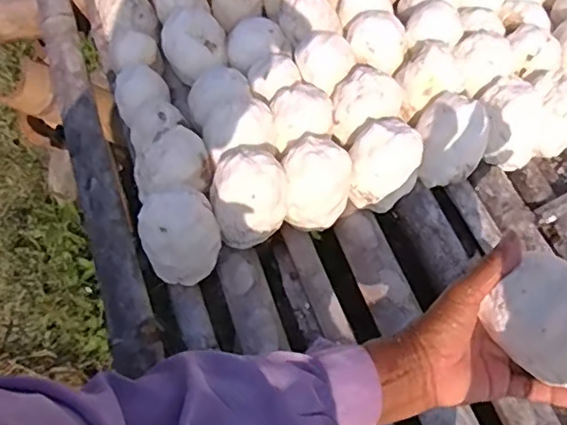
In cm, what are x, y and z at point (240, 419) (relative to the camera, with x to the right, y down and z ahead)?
(-2.7, 13.0, 36.9)

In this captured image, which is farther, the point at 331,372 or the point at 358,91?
the point at 358,91

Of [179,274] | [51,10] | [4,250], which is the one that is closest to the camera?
[179,274]

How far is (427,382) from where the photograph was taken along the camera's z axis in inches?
16.61

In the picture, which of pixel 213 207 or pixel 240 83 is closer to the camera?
pixel 213 207

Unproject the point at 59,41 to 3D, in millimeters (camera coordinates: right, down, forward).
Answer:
(-301, -231, 798)

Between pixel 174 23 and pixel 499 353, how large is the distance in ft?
1.780

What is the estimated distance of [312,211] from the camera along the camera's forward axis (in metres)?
0.639

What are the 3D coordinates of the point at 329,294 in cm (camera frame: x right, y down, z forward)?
(5.1, 9.0, 64.1)

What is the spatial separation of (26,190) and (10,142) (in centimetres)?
14.5

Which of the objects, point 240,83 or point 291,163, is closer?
point 291,163

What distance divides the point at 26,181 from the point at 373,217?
1.069 meters

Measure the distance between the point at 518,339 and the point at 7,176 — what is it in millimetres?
1359

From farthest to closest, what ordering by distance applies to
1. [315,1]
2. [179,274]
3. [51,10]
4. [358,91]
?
[51,10] > [315,1] > [358,91] > [179,274]

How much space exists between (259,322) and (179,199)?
6.01 inches

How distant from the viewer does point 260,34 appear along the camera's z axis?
2.394ft

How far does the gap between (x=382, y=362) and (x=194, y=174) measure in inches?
11.99

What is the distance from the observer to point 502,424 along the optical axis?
0.571 m

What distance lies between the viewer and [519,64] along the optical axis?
0.739 m

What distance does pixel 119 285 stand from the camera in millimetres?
620

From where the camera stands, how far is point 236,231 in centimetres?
61.2

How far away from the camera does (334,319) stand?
627 mm

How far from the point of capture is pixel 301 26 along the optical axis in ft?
2.457
